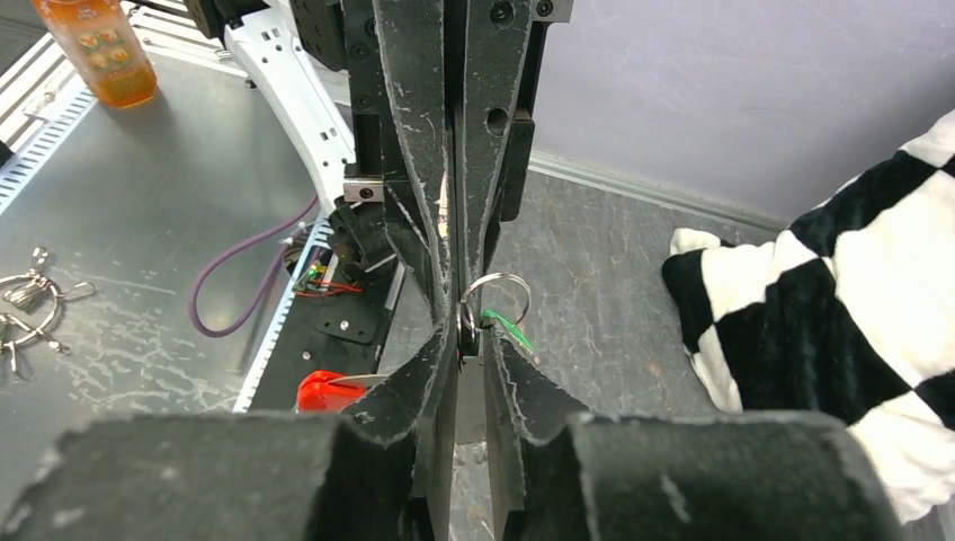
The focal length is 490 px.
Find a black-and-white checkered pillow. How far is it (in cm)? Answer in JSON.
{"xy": [856, 293], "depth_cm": 47.0}
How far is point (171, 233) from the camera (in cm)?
58.2
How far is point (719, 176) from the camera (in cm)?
77.9
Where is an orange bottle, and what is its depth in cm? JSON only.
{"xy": [96, 51], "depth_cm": 57.1}
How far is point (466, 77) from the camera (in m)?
0.157
